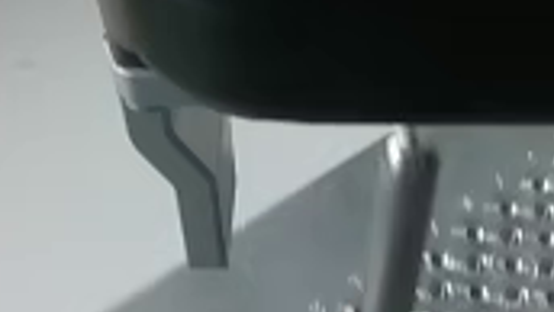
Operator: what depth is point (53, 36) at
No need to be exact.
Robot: 19 inches
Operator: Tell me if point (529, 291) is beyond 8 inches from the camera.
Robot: Yep
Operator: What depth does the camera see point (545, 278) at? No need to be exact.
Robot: 14 inches
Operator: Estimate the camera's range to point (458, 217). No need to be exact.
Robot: 15 inches
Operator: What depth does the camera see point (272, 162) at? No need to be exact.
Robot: 16 inches
